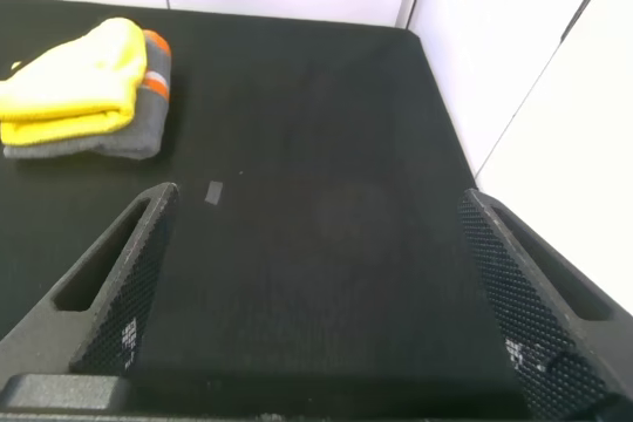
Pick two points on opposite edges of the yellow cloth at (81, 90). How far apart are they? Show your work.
True size ~ 17.0 cm
Edge pixels: (0, 133), (146, 57)
Size in pixels = sqrt((146 - 0)**2 + (133 - 57)**2) = 165 px
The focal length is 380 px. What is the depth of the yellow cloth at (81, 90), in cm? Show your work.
Distance = focal length * true size / size in pixels = 380 * 17.0 / 165 = 39.2 cm
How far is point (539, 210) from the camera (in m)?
0.354
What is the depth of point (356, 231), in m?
0.376
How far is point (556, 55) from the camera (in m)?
0.335
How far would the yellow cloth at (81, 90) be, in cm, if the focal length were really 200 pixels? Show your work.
Distance = focal length * true size / size in pixels = 200 * 17.0 / 165 = 20.6 cm
